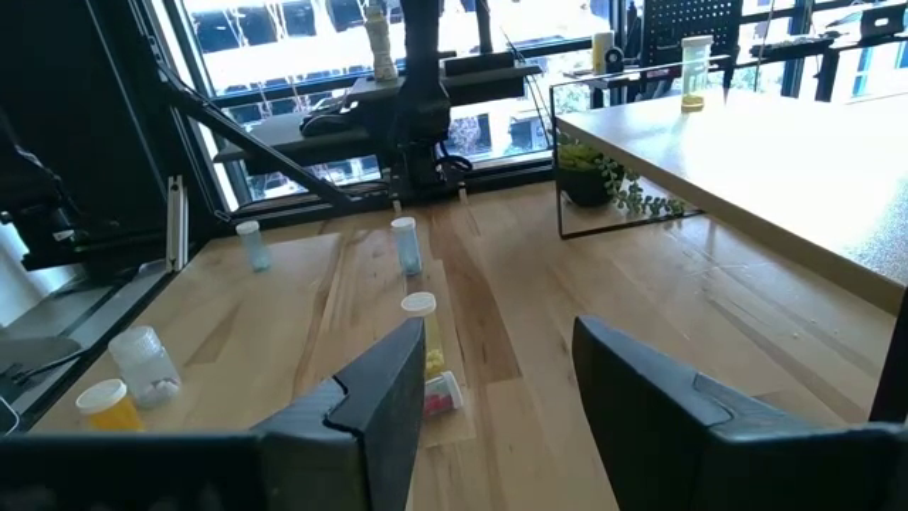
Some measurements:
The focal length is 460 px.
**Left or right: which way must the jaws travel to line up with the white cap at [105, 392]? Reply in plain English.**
With the gripper as reference, the white cap at [105, 392] sits to the left.

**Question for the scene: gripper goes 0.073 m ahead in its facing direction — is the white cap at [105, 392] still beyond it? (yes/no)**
yes

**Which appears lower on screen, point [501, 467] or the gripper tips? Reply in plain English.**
In the image, point [501, 467] appears lower than the gripper tips.

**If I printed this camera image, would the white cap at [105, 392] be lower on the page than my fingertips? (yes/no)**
Yes.

